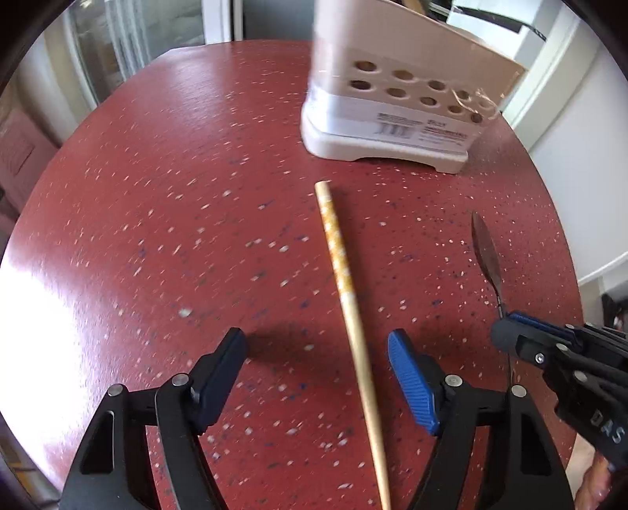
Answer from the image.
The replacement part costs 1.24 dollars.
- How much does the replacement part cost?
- The replacement part costs 1.24 dollars.
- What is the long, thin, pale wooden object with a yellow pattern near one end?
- It is a chopstick.
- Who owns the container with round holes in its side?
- The photo can't show who owns that container.
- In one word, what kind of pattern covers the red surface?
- Speckled
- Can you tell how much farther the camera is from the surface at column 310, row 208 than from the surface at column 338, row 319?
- 2.6 cm
